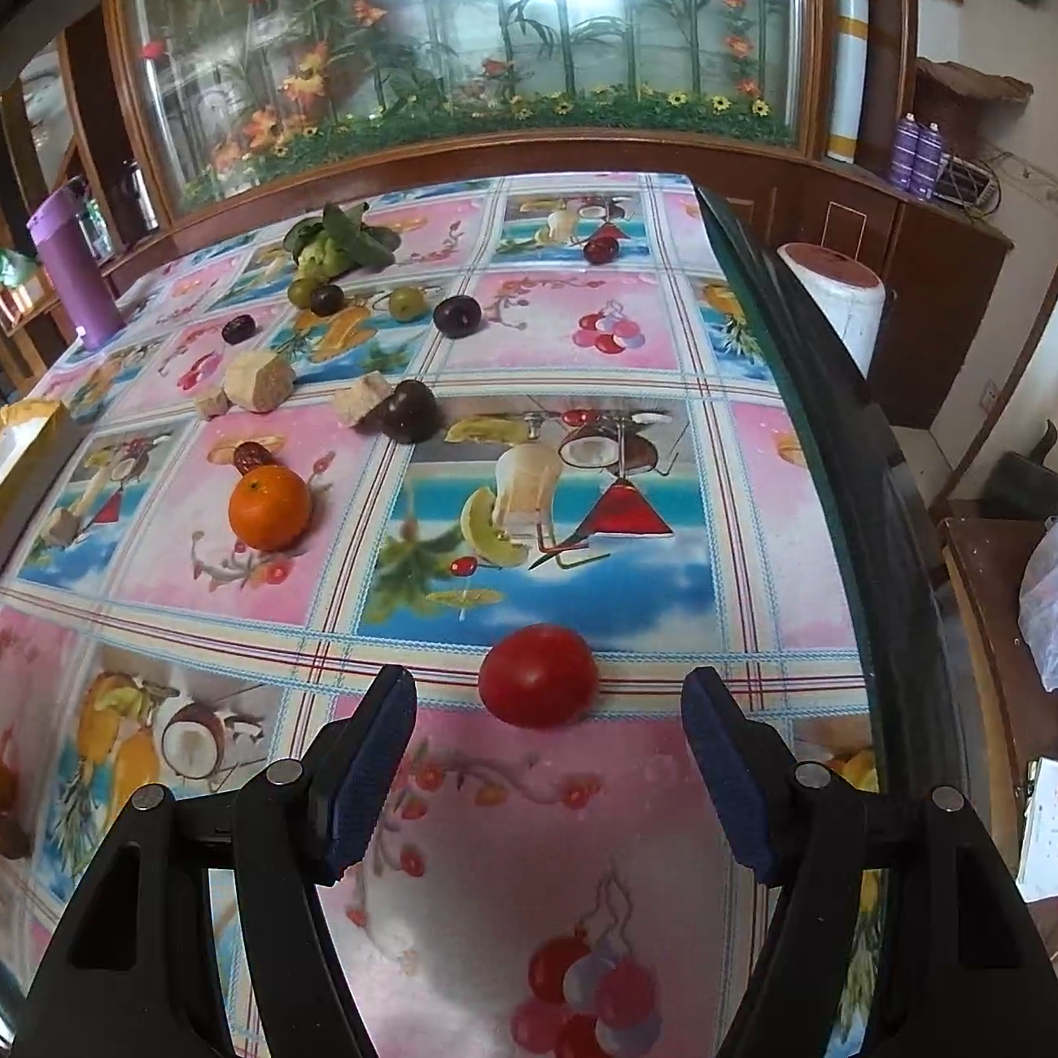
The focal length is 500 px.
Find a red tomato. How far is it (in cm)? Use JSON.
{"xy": [538, 675], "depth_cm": 12.7}
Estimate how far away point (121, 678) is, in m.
0.154
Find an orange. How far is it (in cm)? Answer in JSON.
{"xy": [268, 506], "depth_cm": 17.1}
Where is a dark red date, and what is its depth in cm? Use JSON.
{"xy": [253, 456], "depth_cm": 20.2}
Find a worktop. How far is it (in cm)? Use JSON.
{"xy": [775, 504], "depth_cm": 18.5}
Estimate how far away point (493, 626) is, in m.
0.163
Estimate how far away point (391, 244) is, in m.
0.373
